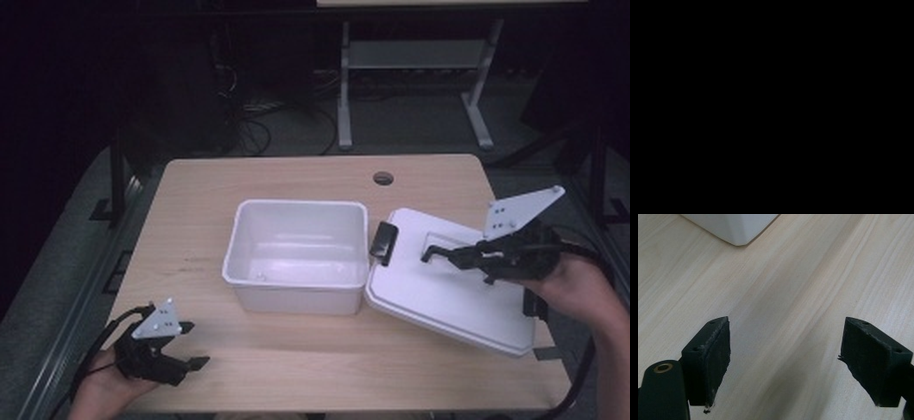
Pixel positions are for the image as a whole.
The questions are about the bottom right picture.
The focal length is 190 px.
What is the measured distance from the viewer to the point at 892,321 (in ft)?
0.507

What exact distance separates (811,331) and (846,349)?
0.054 metres

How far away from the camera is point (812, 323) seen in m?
0.153

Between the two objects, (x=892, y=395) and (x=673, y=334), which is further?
(x=673, y=334)

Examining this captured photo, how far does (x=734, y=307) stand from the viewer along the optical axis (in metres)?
0.158

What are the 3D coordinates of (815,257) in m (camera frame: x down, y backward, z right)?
(-0.056, -0.174, 0.036)

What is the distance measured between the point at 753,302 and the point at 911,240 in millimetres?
163

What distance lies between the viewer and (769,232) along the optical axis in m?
0.184

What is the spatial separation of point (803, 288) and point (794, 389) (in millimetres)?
83

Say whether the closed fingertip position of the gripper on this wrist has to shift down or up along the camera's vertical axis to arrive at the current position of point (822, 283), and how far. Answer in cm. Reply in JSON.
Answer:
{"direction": "up", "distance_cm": 3.7}

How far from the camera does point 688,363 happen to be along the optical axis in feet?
0.219

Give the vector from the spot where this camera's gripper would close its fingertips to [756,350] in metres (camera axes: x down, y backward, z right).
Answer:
(0.019, -0.032, -0.021)

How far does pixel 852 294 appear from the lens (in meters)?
0.162

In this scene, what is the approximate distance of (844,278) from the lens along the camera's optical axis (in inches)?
6.60

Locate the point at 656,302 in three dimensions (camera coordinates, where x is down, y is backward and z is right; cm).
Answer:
(-1.2, -16.0, -10.5)

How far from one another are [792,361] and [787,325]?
0.029 metres

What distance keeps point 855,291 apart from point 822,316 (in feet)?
0.128

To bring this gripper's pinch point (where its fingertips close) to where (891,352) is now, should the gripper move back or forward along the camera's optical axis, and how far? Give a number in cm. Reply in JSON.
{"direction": "back", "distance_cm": 4.4}

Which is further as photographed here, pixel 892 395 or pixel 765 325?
pixel 765 325

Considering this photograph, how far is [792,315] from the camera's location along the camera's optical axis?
0.511 ft

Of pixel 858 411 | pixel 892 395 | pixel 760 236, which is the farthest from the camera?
pixel 760 236

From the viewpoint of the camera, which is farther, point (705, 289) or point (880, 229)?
point (880, 229)

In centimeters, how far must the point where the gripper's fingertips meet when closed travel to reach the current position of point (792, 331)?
3.8

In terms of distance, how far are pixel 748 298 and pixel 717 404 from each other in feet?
0.281

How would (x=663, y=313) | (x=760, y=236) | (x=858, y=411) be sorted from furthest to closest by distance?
(x=760, y=236), (x=663, y=313), (x=858, y=411)

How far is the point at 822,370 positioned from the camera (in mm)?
141

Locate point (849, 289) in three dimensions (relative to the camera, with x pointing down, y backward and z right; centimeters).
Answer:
(-2.4, -16.4, 6.4)
